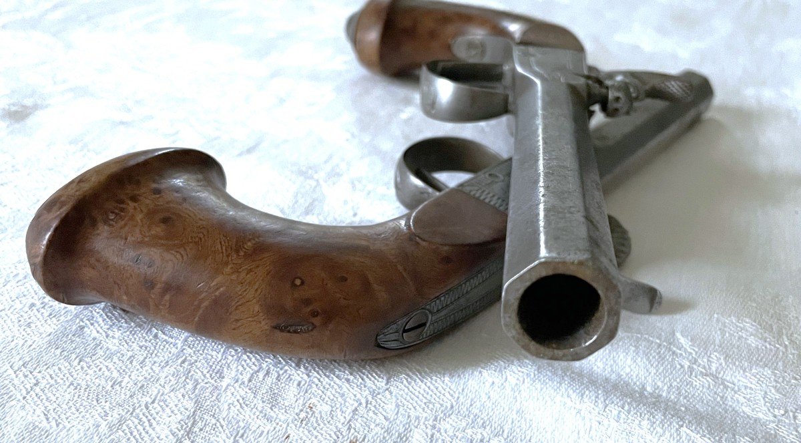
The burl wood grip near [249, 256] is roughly 0.034 metres across.
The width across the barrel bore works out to 0.015 metres.
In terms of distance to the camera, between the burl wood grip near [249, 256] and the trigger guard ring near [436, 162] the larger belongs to the trigger guard ring.
